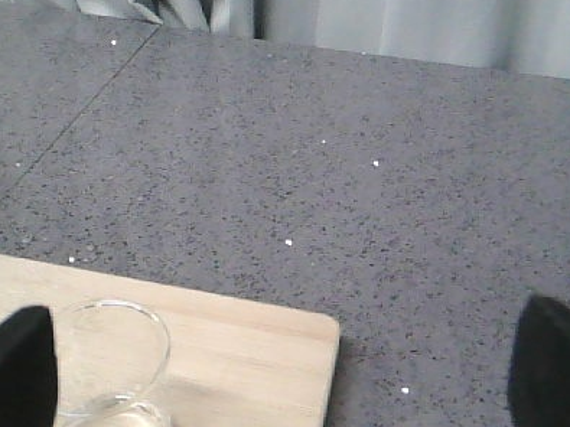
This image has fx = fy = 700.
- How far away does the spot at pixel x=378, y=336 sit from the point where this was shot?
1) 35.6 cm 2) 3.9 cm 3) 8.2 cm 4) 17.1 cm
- 1) 35.6 cm
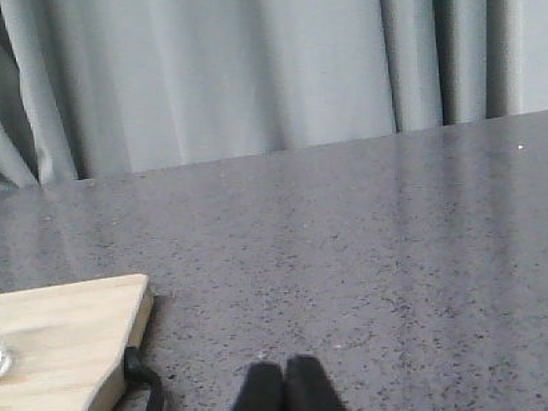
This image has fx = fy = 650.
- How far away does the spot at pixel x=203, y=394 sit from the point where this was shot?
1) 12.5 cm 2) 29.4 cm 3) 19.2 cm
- 2) 29.4 cm
